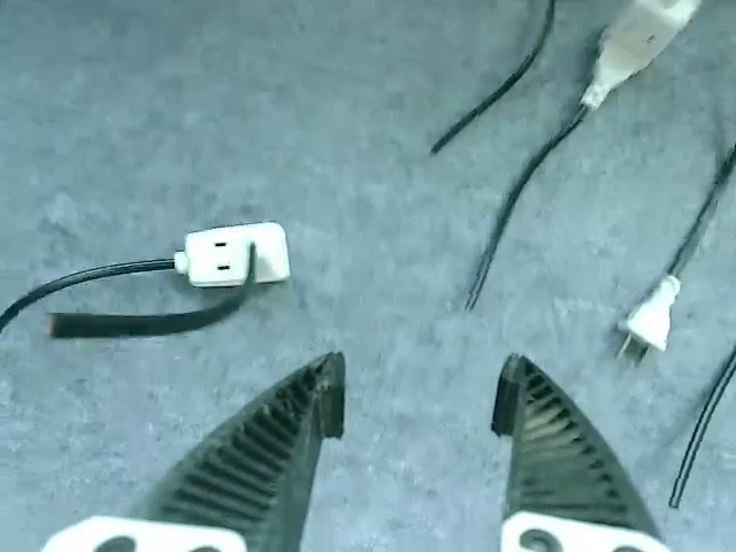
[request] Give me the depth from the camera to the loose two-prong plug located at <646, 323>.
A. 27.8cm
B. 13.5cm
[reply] A
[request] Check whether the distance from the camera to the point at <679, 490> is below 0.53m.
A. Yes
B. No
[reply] A
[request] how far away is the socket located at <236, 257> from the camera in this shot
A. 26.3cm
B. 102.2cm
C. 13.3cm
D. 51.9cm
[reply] A
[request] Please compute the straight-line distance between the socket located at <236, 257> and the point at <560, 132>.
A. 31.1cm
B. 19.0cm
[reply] B
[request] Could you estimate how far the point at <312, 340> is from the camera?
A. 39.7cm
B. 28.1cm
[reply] B
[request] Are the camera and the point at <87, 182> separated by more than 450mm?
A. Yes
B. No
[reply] B
